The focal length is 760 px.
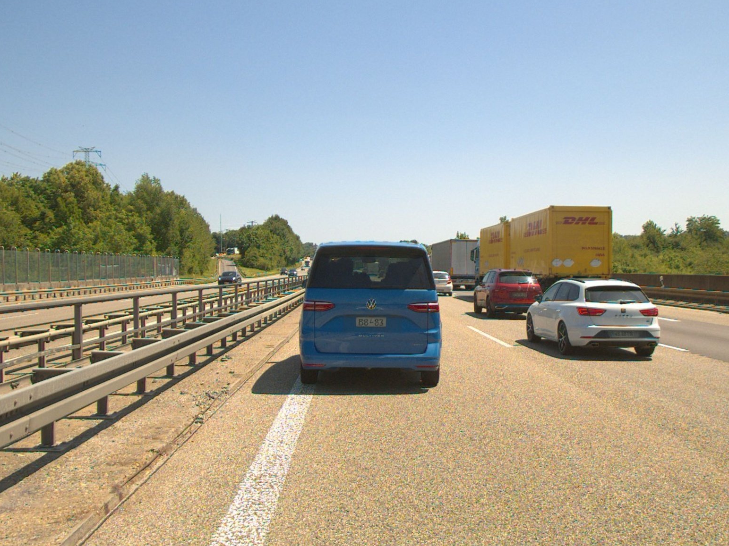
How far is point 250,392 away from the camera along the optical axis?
379 inches

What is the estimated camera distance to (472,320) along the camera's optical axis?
24503 millimetres

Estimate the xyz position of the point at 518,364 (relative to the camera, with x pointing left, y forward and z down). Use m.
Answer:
(-2.60, 12.82, 1.47)

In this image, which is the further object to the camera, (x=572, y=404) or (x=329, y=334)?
(x=329, y=334)

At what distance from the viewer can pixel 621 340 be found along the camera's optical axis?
1362cm

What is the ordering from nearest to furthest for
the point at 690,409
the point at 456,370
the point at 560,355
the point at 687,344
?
the point at 690,409, the point at 456,370, the point at 560,355, the point at 687,344

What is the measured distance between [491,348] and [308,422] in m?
8.15

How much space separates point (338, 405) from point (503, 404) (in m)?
1.95

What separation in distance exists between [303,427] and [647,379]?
6.08 m

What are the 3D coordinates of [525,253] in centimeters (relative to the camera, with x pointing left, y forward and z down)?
(-731, 3461, -85)

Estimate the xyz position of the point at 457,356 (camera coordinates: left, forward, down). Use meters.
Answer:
(-1.71, 14.07, 1.46)

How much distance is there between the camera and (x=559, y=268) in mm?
30380

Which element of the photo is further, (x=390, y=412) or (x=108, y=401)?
(x=390, y=412)

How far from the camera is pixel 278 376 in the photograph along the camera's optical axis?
36.5 ft

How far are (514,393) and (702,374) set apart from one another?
388 centimetres

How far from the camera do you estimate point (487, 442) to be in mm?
6899

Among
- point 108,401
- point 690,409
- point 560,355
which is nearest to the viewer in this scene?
point 108,401

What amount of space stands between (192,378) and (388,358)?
2645mm

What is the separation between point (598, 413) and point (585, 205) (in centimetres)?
2321

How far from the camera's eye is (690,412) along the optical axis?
28.1 feet

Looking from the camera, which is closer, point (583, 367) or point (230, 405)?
point (230, 405)

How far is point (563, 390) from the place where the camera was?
9.97 meters

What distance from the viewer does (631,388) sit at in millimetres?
10318
